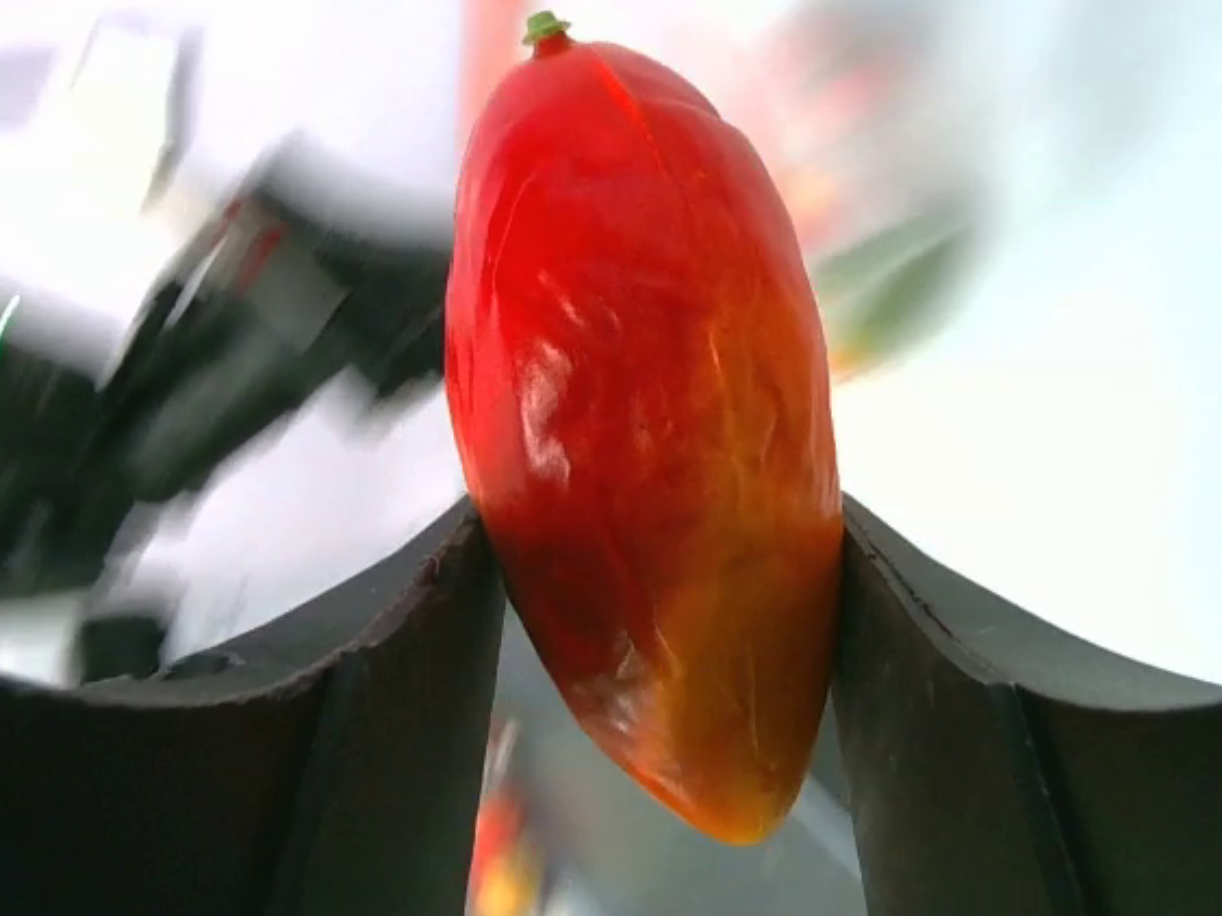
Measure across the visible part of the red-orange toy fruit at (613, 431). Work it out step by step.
Actual size ≈ 5.5 cm
Edge pixels: (458, 447), (830, 410)
Apparent size = √((830 - 458)² + (447 - 410)²) = 374 px
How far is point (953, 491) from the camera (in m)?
0.466
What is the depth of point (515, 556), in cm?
11.9
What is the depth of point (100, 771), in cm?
4.6
